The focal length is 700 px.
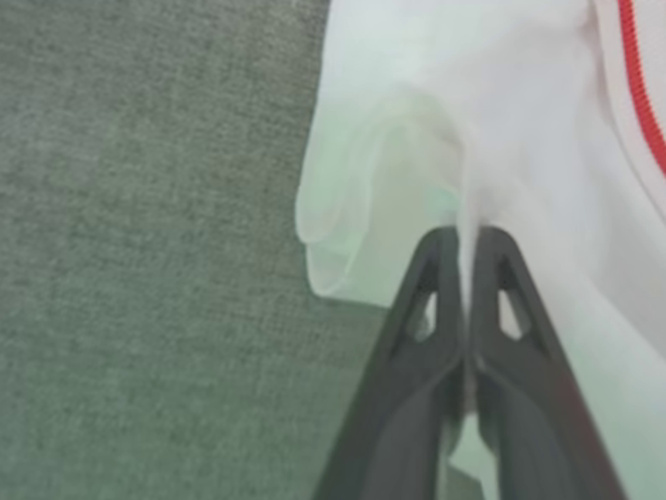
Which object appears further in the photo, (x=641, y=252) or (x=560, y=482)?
(x=641, y=252)

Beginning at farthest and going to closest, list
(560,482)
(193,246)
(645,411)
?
(193,246) > (645,411) > (560,482)

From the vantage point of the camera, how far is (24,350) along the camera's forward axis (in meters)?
0.127

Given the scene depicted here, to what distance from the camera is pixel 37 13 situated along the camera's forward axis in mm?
116

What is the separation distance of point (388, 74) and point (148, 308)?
5.6cm

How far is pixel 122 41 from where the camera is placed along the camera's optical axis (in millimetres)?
118

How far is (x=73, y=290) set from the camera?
125mm

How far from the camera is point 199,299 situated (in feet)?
0.420

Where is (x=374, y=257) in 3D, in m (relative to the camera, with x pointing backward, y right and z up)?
(-0.121, 0.007, -0.001)

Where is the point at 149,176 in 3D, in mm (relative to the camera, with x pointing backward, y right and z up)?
(-123, -30, 12)

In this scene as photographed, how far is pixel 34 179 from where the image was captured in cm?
12.1

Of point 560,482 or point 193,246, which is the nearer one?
point 560,482

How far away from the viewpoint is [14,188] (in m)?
0.121

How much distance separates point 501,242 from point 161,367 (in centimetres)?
6.6

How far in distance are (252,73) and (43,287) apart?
1.86 inches

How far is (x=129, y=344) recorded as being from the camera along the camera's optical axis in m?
0.128

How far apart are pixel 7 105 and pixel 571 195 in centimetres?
9.0

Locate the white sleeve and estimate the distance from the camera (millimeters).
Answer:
[453,54], 108 millimeters
